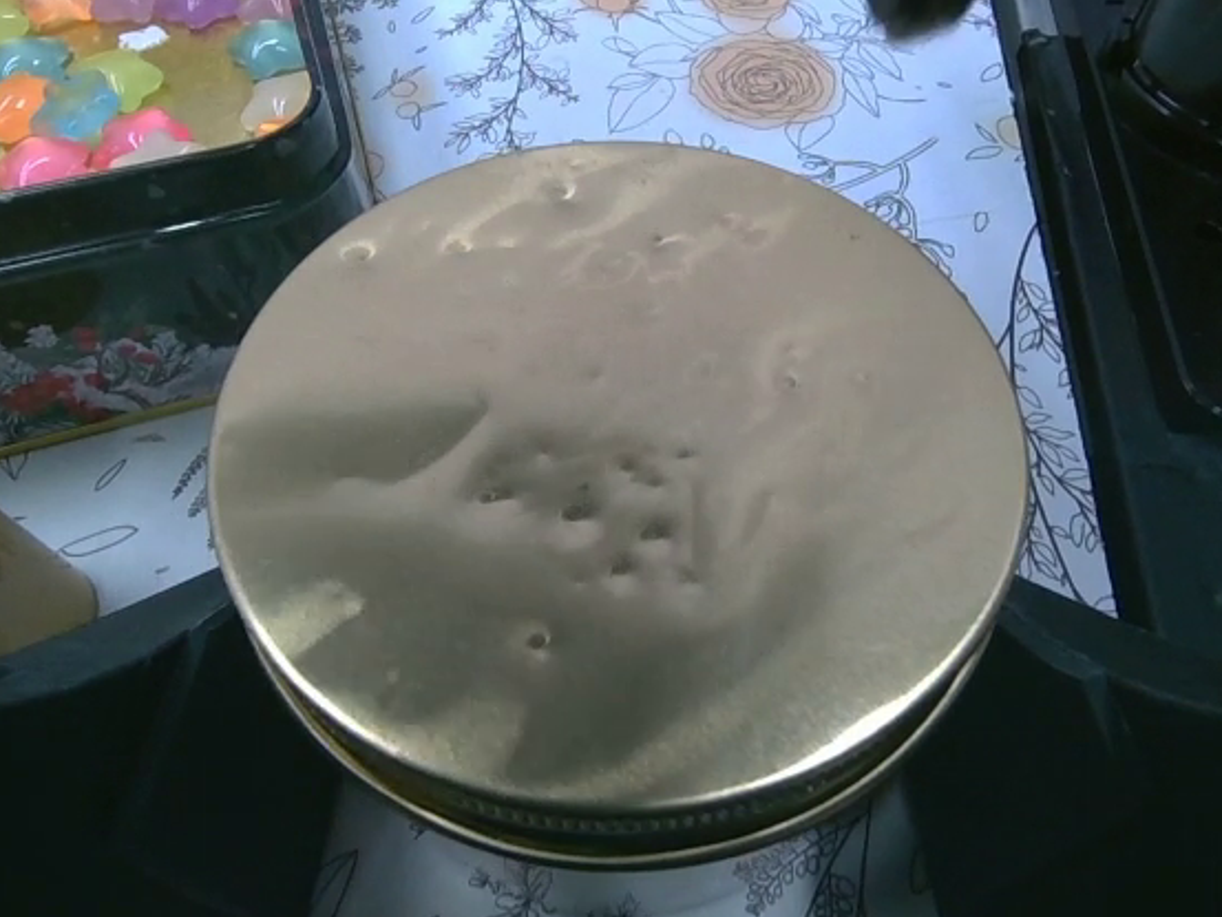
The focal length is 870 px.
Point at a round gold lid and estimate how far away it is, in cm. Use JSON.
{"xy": [619, 451], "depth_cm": 8.3}
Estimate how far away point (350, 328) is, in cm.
9.2
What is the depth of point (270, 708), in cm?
10.2
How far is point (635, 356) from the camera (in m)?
0.090
